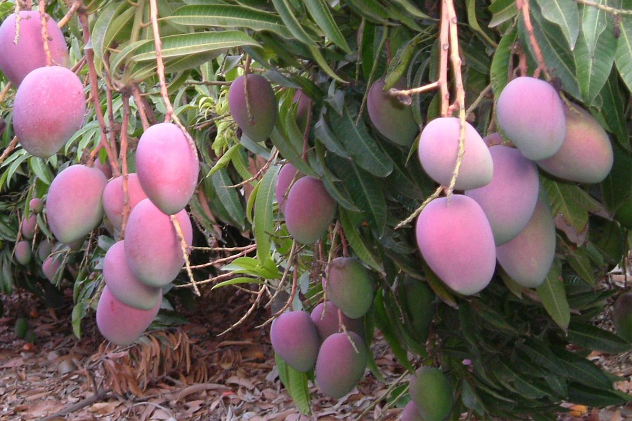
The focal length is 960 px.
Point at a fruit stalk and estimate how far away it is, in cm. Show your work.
Location: (95, 94)
Edge pixels: (80, 12), (114, 176)
Size in the image = sqrt((114 - 80)**2 + (176 - 12)**2) = 167 px
Physical size ~ 20.2 cm
Depth = focal length * physical size / size in the image = 960 * 20.2 / 167 = 116.1 cm
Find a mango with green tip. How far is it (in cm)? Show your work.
Location: (349, 287)
Edge pixels: (338, 257), (360, 317)
Size in the image = sqrt((360 - 338)**2 + (317 - 257)**2) = 64 px
Physical size ~ 10.8 cm
Depth = focal length * physical size / size in the image = 960 * 10.8 / 64 = 162.0 cm
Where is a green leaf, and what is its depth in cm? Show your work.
Location: (194, 43)
Edge pixels: (135, 51), (256, 41)
Size in the image = sqrt((256 - 135)**2 + (51 - 41)**2) = 121 px
Physical size ~ 14.9 cm
Depth = focal length * physical size / size in the image = 960 * 14.9 / 121 = 118.2 cm
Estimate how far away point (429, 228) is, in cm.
104.6
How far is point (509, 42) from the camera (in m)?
1.18
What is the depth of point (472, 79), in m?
1.46
